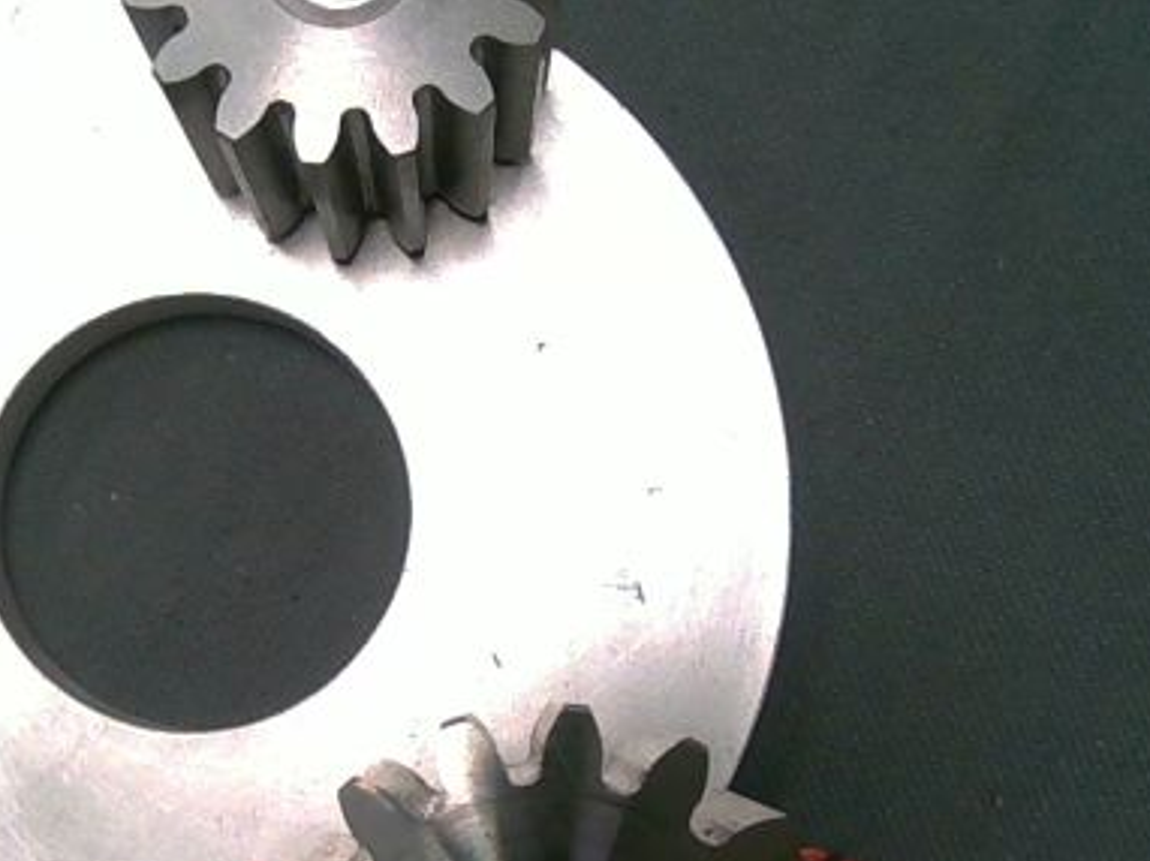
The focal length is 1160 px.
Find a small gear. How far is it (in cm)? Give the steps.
Position in the image: (347, 46)
Edges: (161, 79), (543, 79)
Span in the image = 543 - 161 = 382 px
Physical span ≈ 3.9 cm
Distance from the camera = focal length × physical span / span in the image = 1160 × 3.9 / 382 = 11.8 cm
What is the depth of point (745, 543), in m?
0.139
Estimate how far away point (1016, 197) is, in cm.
14.8
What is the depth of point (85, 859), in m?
0.137
